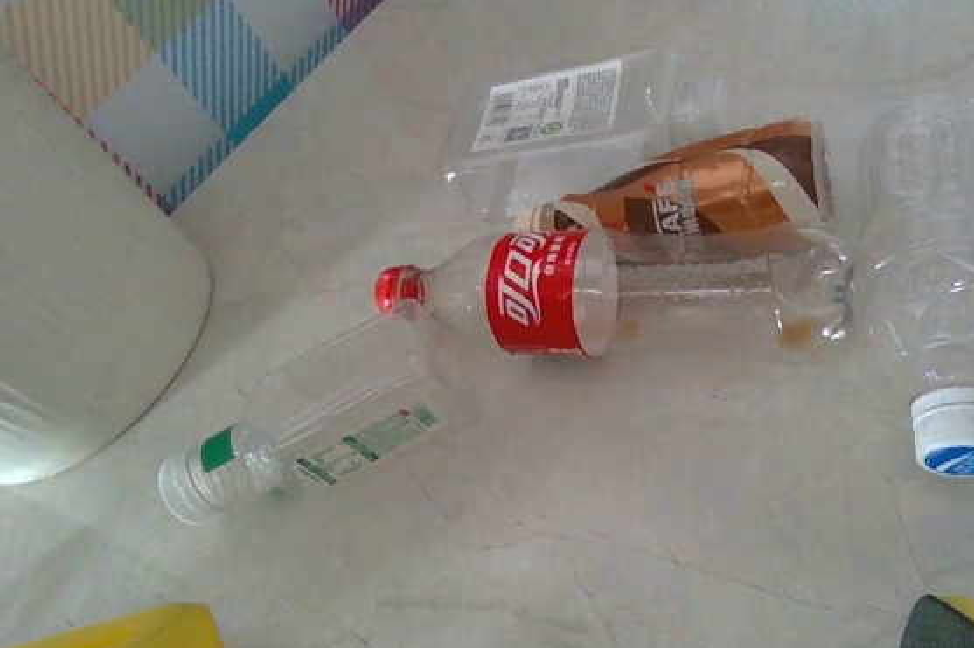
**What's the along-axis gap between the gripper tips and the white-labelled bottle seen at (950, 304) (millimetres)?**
167

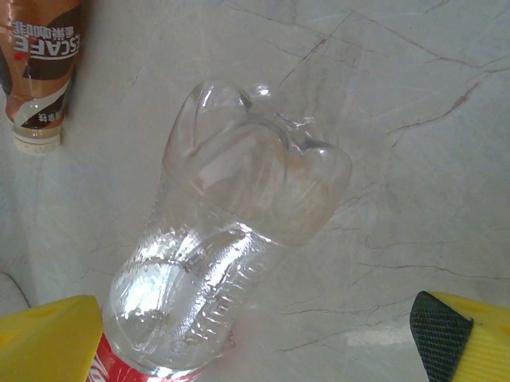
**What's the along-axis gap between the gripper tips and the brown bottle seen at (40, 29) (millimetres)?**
140

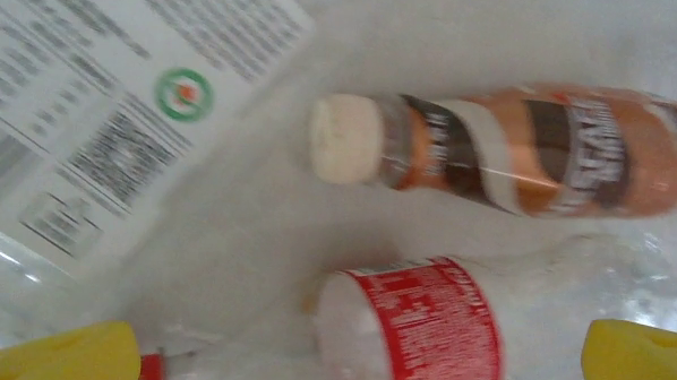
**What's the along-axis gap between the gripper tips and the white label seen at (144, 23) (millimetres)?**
84

